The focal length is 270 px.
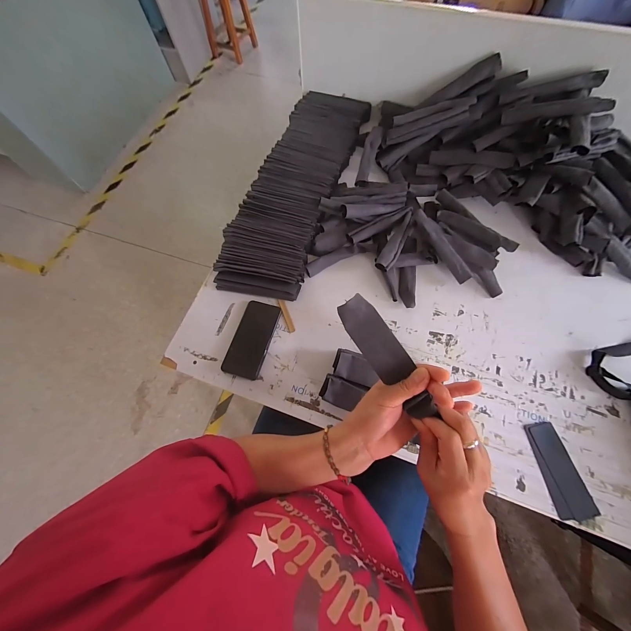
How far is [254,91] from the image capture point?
7.285 feet

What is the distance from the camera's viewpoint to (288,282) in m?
0.583

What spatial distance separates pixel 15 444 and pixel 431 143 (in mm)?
2149

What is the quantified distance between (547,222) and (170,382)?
5.090 ft

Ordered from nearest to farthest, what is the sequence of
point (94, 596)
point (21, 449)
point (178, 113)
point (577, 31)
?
point (94, 596)
point (577, 31)
point (21, 449)
point (178, 113)

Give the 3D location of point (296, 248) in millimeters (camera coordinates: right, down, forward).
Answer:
(-43, -150, 597)

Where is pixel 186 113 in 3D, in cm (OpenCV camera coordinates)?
(-100.5, -156.7, 206.2)

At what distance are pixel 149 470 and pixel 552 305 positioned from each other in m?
0.777

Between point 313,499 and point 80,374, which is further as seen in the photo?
point 80,374

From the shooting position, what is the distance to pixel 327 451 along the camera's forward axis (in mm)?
315

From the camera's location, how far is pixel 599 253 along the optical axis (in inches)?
22.97

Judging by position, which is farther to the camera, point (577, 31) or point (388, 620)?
point (577, 31)

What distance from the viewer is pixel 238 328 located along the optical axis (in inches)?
22.76

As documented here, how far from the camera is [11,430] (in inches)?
51.72

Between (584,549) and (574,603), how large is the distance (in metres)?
0.188

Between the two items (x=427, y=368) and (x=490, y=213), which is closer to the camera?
(x=427, y=368)

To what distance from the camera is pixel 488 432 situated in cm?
50.3

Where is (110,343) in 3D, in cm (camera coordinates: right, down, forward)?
(-114.7, 15.7, 148.9)

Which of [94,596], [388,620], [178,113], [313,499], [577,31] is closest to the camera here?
[94,596]

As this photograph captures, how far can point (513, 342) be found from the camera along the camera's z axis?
0.564 metres

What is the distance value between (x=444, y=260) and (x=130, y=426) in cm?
148.7

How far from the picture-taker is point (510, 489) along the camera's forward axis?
0.470 meters

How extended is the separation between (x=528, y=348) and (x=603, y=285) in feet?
0.806
